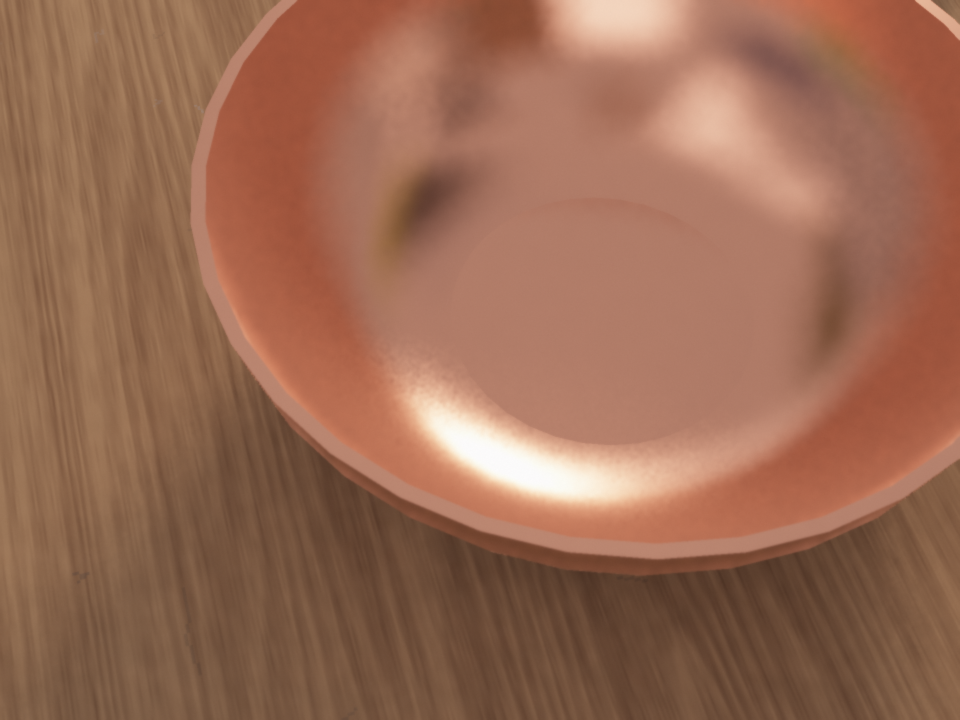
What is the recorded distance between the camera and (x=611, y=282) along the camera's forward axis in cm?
34.9

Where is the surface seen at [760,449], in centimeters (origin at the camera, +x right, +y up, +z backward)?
(6.3, -2.0, -32.0)

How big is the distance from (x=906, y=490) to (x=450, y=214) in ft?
0.47

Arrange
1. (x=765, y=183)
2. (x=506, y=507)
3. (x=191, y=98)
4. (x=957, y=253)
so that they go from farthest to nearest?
(x=191, y=98) > (x=765, y=183) > (x=957, y=253) > (x=506, y=507)

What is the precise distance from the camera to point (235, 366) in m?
0.34

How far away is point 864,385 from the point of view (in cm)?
32.1

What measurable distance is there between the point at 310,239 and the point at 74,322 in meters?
0.06

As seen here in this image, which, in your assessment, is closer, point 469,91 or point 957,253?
point 957,253

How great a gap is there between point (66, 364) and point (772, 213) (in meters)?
0.17

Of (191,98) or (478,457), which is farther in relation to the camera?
(191,98)

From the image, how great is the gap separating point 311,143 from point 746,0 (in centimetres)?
11.4

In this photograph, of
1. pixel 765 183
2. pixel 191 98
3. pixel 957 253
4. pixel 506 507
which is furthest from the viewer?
pixel 191 98

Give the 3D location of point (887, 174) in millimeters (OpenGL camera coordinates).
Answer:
(97, 44, -343)

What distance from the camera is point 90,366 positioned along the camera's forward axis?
338 millimetres

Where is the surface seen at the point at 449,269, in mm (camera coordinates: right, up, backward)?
(-7, 22, -350)

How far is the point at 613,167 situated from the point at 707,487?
9.6cm

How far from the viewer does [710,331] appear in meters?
0.34

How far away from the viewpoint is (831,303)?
341 mm

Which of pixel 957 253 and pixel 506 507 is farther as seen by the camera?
pixel 957 253

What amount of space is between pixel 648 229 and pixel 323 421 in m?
0.11

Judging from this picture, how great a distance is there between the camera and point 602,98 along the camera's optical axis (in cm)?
37.0

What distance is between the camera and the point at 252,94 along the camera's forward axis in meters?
0.32

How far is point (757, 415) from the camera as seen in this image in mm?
327
